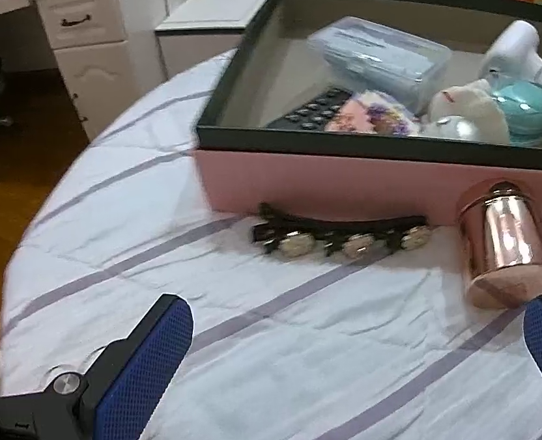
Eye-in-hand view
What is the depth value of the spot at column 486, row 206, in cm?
17.4 cm
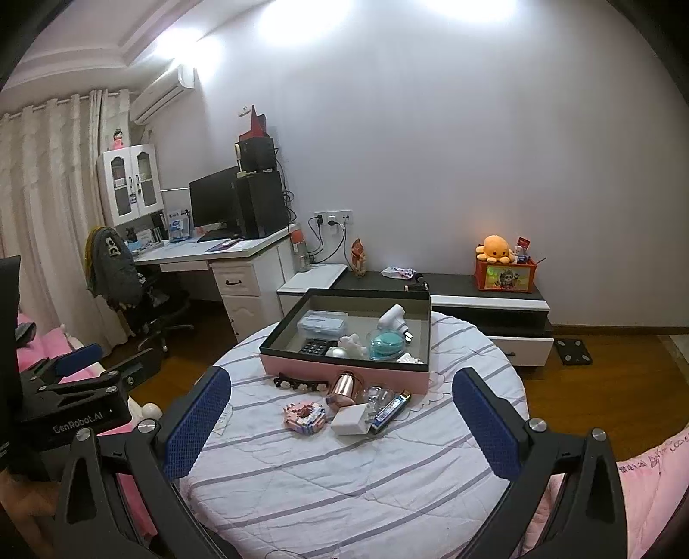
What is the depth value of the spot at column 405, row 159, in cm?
130.8 cm
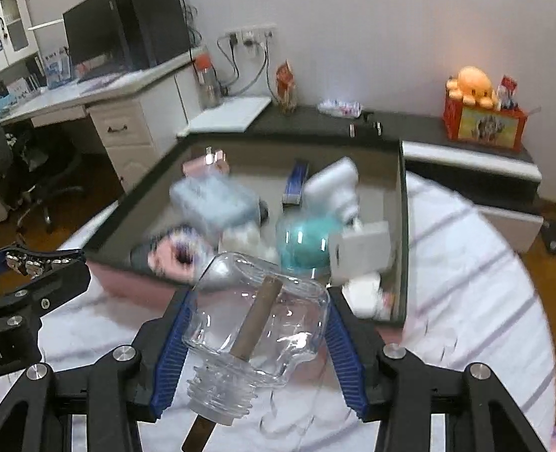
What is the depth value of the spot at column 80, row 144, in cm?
206.0 cm
